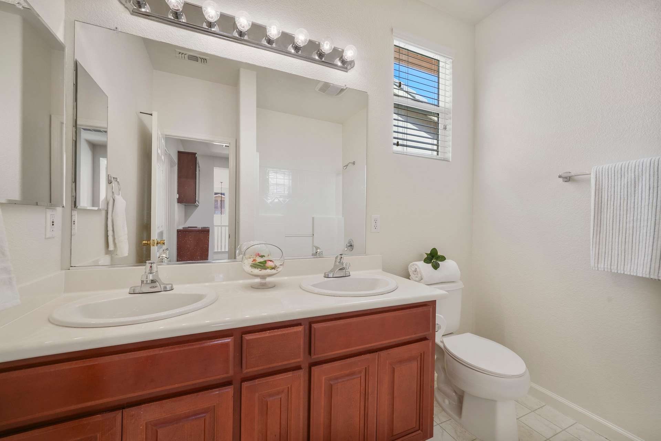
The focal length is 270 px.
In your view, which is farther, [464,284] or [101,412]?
[464,284]

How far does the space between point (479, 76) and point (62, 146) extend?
2.73 meters

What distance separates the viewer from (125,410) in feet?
2.70

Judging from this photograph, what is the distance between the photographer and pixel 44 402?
0.74 meters

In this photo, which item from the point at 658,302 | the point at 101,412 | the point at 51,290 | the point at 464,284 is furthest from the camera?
the point at 464,284

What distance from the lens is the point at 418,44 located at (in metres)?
2.03

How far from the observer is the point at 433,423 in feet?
5.21

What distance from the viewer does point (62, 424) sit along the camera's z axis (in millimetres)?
761

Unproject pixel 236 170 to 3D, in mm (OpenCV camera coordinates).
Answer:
(-517, -276, 1514)

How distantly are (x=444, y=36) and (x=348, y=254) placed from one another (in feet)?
6.10

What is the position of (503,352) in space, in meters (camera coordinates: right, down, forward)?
(0.98, 0.75, 1.55)

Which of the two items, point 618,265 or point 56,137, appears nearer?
point 56,137

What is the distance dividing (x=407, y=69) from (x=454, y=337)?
6.28ft

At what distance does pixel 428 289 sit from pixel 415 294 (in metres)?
0.16

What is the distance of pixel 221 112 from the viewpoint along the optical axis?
147cm

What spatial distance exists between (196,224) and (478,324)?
7.26ft

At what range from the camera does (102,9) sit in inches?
49.8

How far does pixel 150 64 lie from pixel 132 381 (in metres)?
1.39

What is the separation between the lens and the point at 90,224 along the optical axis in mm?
1245

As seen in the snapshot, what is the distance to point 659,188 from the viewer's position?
4.10 ft

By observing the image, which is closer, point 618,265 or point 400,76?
point 618,265

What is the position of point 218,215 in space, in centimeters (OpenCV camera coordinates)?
(-60, -3, 148)

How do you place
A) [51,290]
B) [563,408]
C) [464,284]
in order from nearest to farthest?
[51,290] → [563,408] → [464,284]
